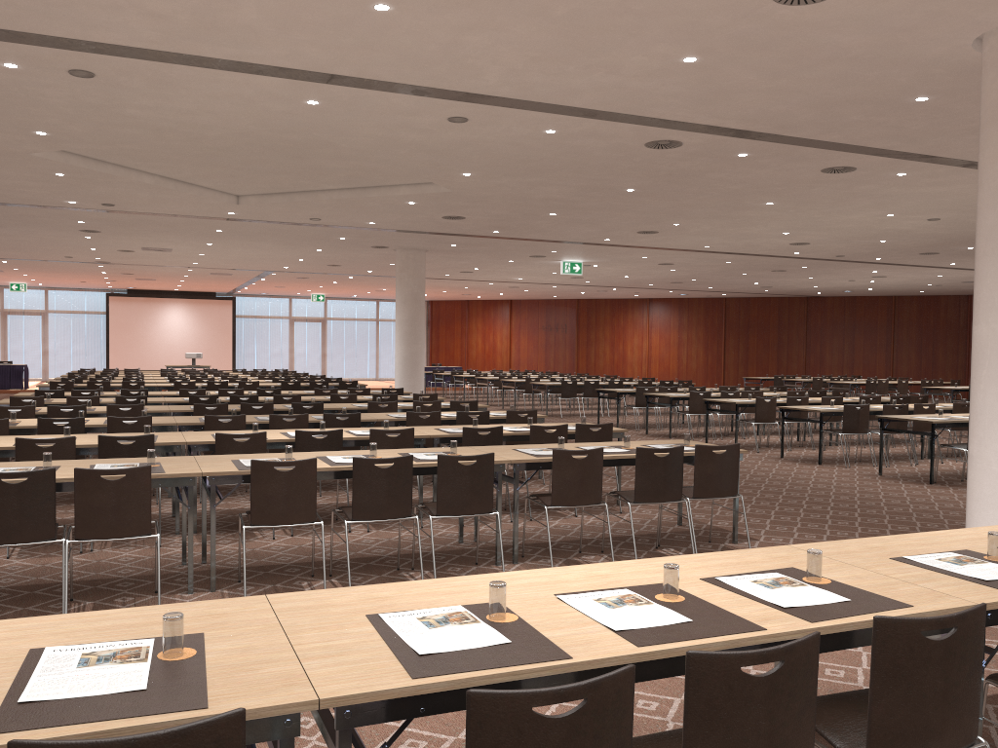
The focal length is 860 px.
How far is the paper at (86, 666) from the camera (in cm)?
228.0
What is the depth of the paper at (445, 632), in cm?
263.9
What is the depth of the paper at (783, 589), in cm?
312.7
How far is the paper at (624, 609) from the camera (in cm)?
286.6
